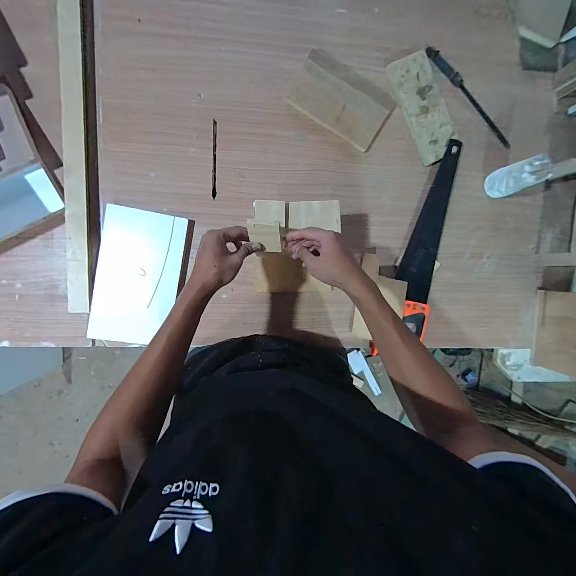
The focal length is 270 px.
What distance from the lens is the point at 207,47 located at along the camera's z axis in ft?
1.91

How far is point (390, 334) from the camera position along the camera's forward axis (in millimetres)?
388

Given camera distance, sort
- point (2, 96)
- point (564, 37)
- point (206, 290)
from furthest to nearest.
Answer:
point (564, 37)
point (2, 96)
point (206, 290)

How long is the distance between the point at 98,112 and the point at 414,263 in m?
0.77

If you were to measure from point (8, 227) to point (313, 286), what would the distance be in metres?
0.65

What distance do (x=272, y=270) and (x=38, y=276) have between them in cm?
50.4

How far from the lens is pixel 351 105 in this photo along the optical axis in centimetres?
60.5

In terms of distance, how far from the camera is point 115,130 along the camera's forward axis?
578mm

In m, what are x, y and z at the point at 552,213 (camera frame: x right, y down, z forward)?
(0.649, -0.183, 0.668)

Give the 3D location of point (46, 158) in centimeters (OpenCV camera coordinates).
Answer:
(-49.6, -26.6, 55.8)

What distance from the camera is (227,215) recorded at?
0.61 m

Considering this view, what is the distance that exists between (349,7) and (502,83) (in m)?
0.39

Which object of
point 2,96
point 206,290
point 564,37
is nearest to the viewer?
point 206,290

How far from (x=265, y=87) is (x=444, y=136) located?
1.376ft

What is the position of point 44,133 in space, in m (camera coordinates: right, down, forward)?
(-0.505, -0.321, 0.564)

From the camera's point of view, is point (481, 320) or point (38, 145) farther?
point (481, 320)

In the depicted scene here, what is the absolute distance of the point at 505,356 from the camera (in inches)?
27.63

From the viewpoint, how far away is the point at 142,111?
0.58m

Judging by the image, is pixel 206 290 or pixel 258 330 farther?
pixel 258 330

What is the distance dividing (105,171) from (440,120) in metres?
0.76

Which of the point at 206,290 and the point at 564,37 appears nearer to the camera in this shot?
the point at 206,290

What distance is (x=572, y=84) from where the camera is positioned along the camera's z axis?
617mm

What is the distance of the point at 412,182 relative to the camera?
2.105 ft
